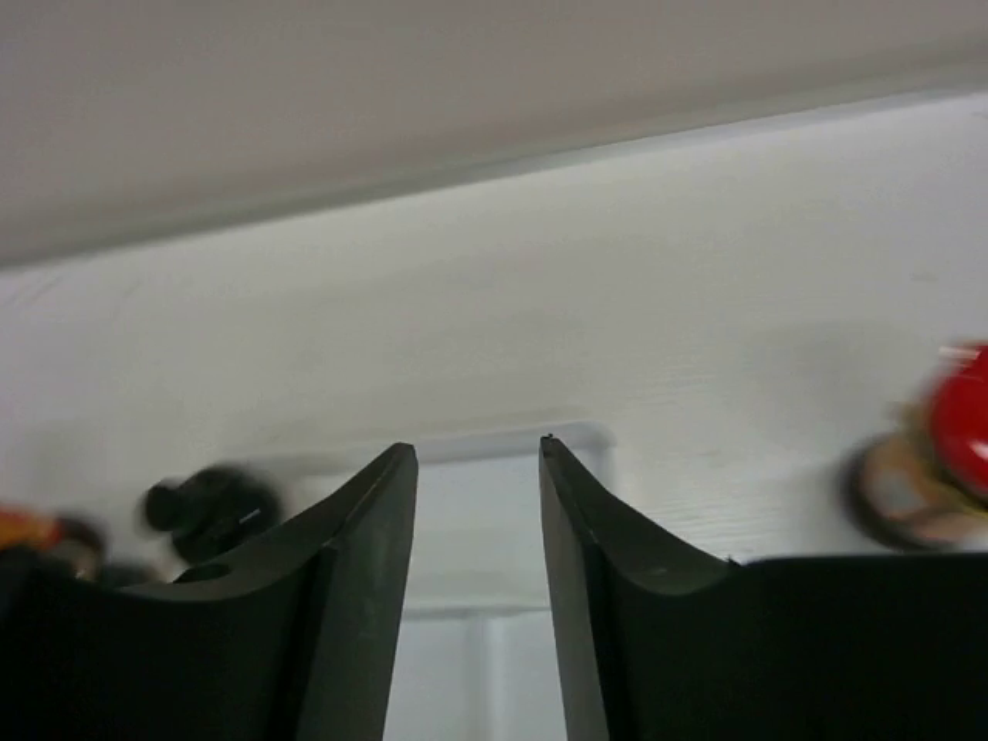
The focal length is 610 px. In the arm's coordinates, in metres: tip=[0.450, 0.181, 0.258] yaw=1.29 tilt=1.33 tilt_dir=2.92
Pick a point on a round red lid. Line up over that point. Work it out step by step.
Round red lid: at (959, 405)
Where the gripper would land: (582, 579)
Error right in the picture ~ 0.155 m
Error up in the picture ~ 0.036 m
Picture right, in the arm's axes = (cos(yaw), sin(yaw)) = (cos(1.29), sin(1.29)) = (0.277, 0.961)
Picture up, in the arm's axes = (-sin(yaw), cos(yaw)) = (-0.961, 0.277)
Move = error right * picture right + error up * picture up = 0.155 * (0.277, 0.961) + 0.036 * (-0.961, 0.277) = (0.008, 0.159) m
Target = tip + move = (0.450, 0.181) + (0.008, 0.159) = (0.458, 0.340) m
Length of the move = sqrt(0.008**2 + 0.159**2) = 0.159 m
Lined up before moving (within 0.02 m)? 0.159 >= 0.02, so no
